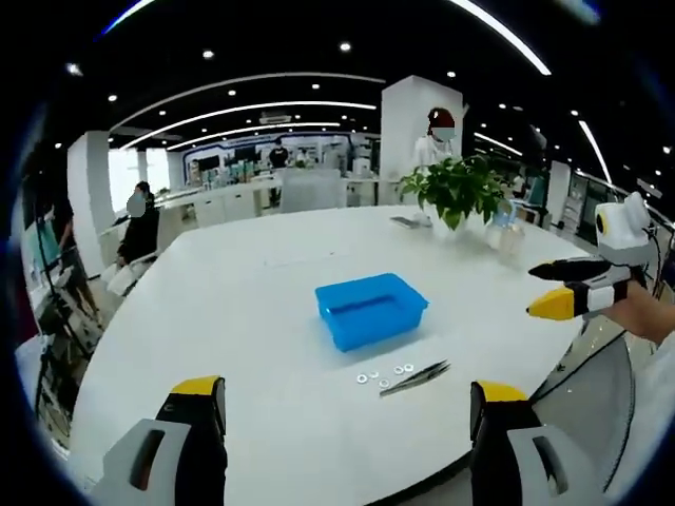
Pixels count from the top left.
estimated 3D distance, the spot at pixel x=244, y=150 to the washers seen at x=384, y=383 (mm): 5987
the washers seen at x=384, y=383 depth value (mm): 285
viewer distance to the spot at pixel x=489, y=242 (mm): 743
